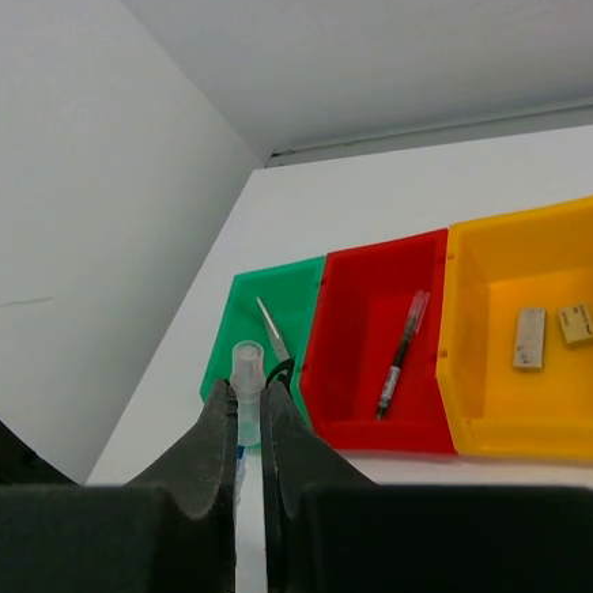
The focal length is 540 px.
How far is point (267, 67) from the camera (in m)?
0.757
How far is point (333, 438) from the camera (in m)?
0.458
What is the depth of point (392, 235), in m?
0.597
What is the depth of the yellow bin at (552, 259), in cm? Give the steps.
Real size ≈ 18.2 cm
Edge pixels: (522, 213), (553, 456)
Apparent size = √((553 − 522)² + (456 − 213)²) = 245 px
Depth = focal length × real size / apparent size = 540 × 18.2 / 245 = 40.1 cm
